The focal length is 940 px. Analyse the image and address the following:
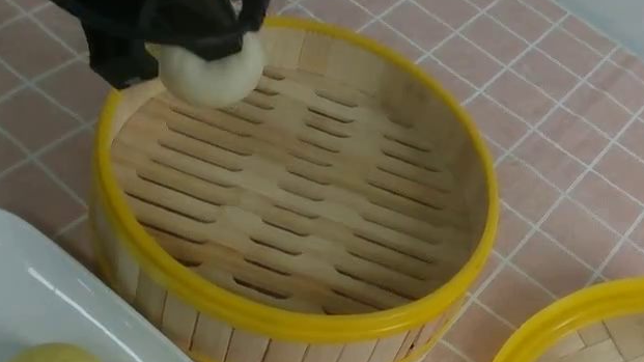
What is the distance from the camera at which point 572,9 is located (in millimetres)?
774

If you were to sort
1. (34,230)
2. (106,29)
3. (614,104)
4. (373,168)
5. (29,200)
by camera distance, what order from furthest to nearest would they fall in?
(614,104) > (373,168) > (29,200) > (34,230) > (106,29)

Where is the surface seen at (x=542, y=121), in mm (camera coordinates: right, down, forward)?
(159, -43, 674)

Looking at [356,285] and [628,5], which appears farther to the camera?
[628,5]

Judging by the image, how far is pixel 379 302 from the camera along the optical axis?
0.508 m

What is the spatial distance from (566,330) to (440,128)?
0.144 m

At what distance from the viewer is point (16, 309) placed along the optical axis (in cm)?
48.2

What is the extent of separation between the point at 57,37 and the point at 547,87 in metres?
0.348

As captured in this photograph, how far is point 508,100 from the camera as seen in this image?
0.681 metres

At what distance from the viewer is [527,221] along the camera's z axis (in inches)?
23.92

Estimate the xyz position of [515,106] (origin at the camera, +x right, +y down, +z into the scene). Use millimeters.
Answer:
(141, -54, 680)

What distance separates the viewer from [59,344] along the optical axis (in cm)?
44.2

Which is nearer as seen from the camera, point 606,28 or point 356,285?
point 356,285

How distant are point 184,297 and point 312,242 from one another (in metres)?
0.101

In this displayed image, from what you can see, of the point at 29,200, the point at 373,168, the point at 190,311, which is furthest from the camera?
the point at 373,168

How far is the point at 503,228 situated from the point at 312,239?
14.1cm

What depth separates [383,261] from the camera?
52.7 centimetres

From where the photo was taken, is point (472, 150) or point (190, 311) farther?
point (472, 150)

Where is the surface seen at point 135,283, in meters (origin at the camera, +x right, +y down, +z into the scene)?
(-0.093, 0.051, 0.472)

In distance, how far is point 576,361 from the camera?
52.1 centimetres

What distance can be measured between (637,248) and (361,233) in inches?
7.89

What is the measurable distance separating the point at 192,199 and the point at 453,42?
10.85 inches

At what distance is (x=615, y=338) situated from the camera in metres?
0.526
